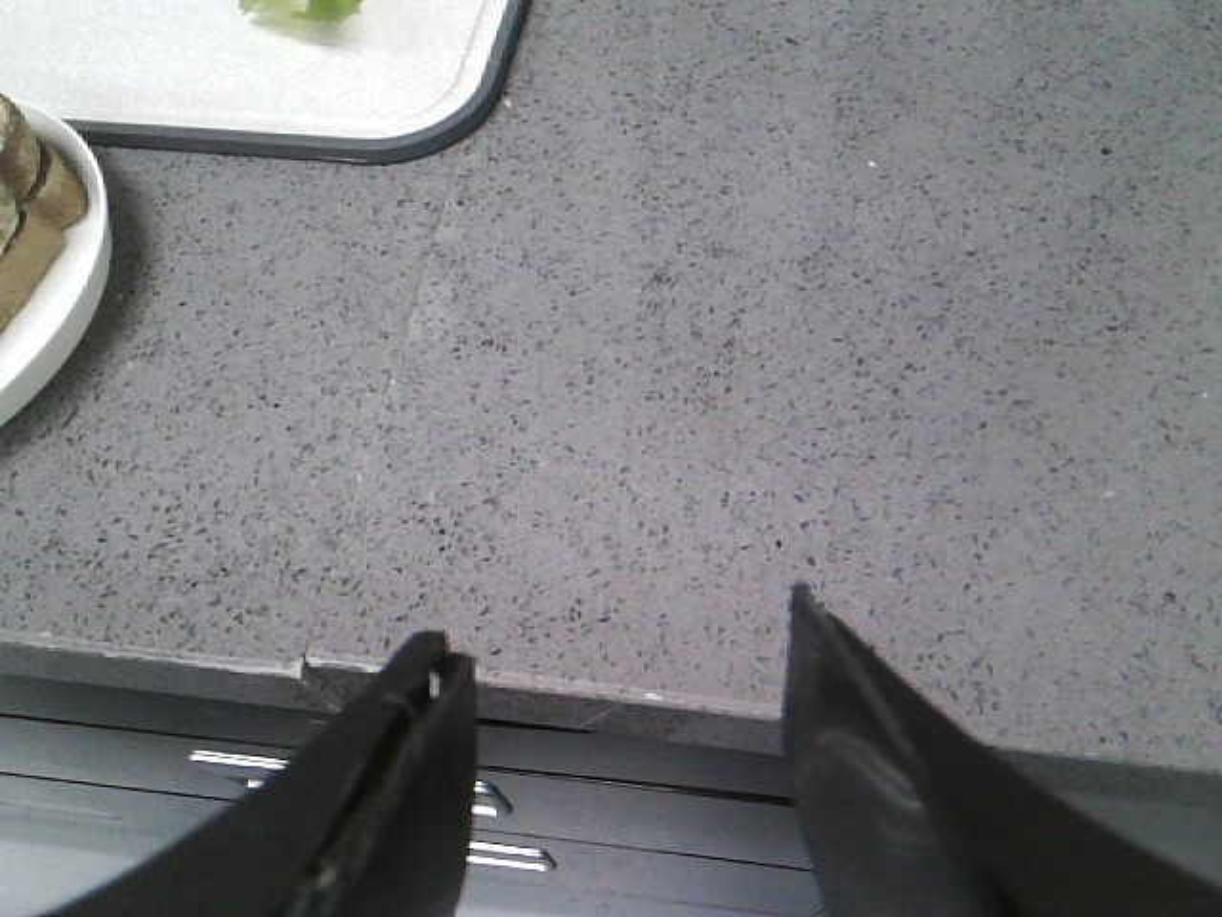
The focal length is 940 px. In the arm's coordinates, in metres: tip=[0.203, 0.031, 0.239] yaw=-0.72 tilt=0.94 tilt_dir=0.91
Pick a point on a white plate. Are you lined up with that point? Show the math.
White plate: at (44, 333)
Going straight down, the gripper lands at: (671, 874)
Offset right in the image ≈ -0.190 m
Offset up in the image ≈ 0.156 m
Image right, in the arm's axes = (cos(yaw), sin(yaw)) = (cos(-0.72), sin(-0.72)) = (0.752, -0.659)
Image up, in the arm's axes = (-sin(yaw), cos(yaw)) = (0.659, 0.752)
Move = offset right × image right + offset up × image up = -0.190 × (0.752, -0.659) + 0.156 × (0.659, 0.752) = (-0.040, 0.243) m
New position = tip + move = (0.203, 0.031) + (-0.040, 0.243) = (0.163, 0.274) m
Length of the move = √((-0.040)² + 0.243²) = 0.246 m
Lined up (within 0.02 m)? 0.246 ≥ 0.02, so no
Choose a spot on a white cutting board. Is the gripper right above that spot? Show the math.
White cutting board: at (384, 75)
Going straight down, the gripper lands at: (671, 874)
Offset right in the image ≈ -0.101 m
Offset up in the image ≈ 0.292 m
Image right, in the arm's axes = (cos(yaw), sin(yaw)) = (cos(-0.72), sin(-0.72)) = (0.752, -0.659)
Image up, in the arm's axes = (-sin(yaw), cos(yaw)) = (0.659, 0.752)
Move = offset right × image right + offset up × image up = -0.101 × (0.752, -0.659) + 0.292 × (0.659, 0.752) = (0.116, 0.286) m
New position = tip + move = (0.203, 0.031) + (0.116, 0.286) = (0.319, 0.317) m
Length of the move = √(0.116² + 0.286²) = 0.309 m
Lined up (within 0.02 m)? 0.309 ≥ 0.02, so no
